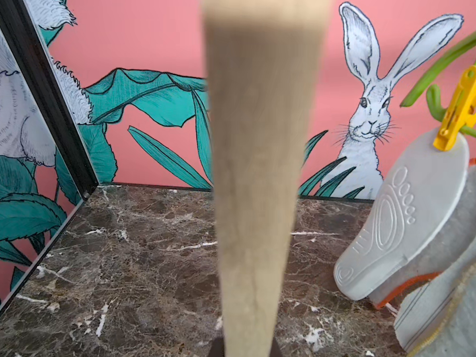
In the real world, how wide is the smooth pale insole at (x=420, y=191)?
6.6 cm
